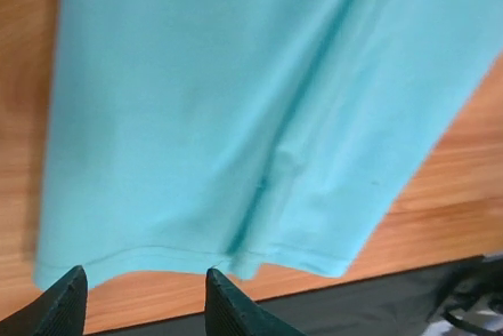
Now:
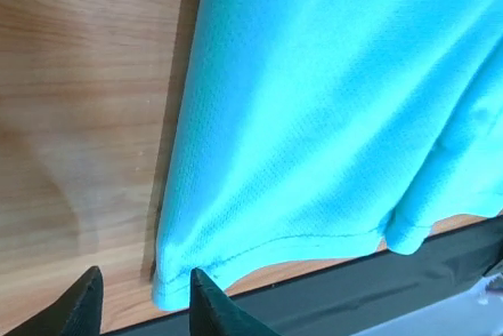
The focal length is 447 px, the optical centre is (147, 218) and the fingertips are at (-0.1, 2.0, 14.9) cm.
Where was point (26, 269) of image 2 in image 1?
[6, 279]
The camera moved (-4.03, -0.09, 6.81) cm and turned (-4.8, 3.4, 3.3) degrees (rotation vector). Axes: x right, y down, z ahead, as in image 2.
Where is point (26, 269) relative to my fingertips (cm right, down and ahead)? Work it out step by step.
Same point in image 1: (6, 279)
Lens distortion: small
With the camera's turn undone = (6, 279) rotated by (4.8, -3.4, -3.3) degrees = (-20, 251)
Disparity in x = -20 − 26 = -46 px
Pixels from centre = -20 − 147 = -167 px
Depth = (focal length × move right − pixels from centre × move ahead) / disparity = (447 × (-4.03) − (-167) × 6.81) / (-46) = (-1801.41 − (-1137.27)) / (-46) = -664.14 / (-46) = 14.4 cm
Right of the camera = (x − centre x) × depth / focal length = (26 − 147) × 14.4 / 447 = -3.9 cm
Down from the camera = (y − centre y) × depth / focal length = (269 − 218) × 14.4 / 447 = 1.6 cm
Offset = (right, down, depth) − fingertips = (-3.9, 1.6, 14.4) − (-0.1, 2.0, 14.9) = (-3.8, -0.4, -0.5) cm
Between the fingers? maybe
